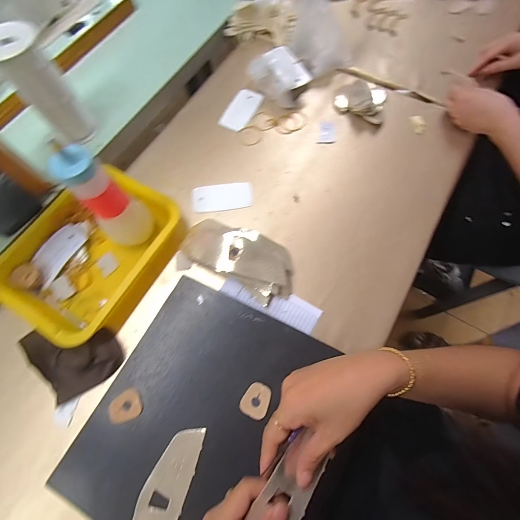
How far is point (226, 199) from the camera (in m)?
0.503
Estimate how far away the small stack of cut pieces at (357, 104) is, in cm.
56.1
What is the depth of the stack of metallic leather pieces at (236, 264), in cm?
44.1
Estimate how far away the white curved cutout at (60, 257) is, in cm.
45.5
